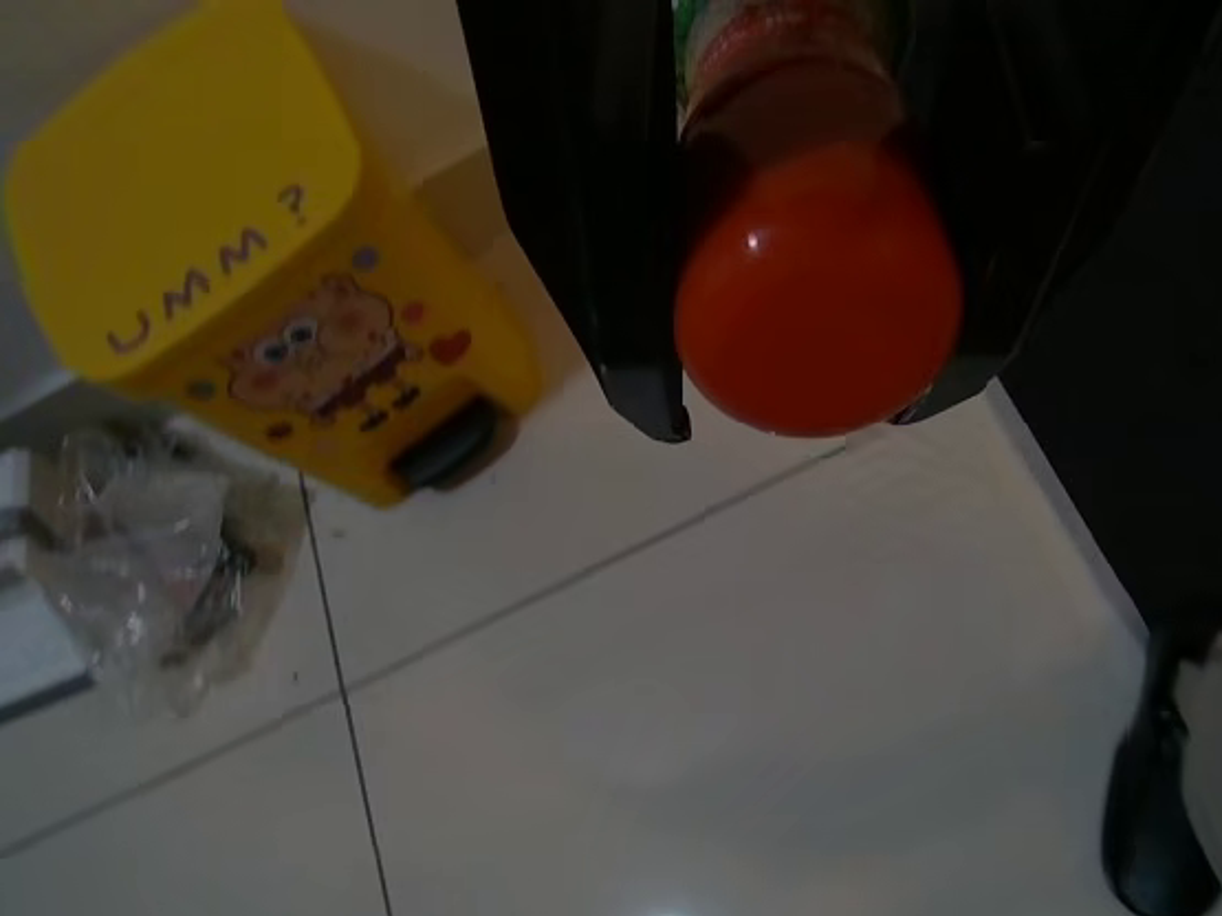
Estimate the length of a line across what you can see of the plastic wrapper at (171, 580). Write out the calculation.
Physical size ≈ 15.8 cm
Opposite edges: (55, 540), (269, 614)
Size in pixels = √((269 − 55)² + (614 − 540)²) = 226 px
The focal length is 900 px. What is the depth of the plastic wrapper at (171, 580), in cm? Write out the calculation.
Distance from the camera = focal length × physical size ÷ size in pixels = 900 × 15.8 ÷ 226 = 62.9 cm
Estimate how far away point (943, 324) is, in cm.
6.9
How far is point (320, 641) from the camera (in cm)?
66.5
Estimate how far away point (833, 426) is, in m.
0.075
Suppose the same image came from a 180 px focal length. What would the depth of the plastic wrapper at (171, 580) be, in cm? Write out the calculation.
Distance from the camera = focal length × physical size ÷ size in pixels = 180 × 15.8 ÷ 226 = 12.6 cm
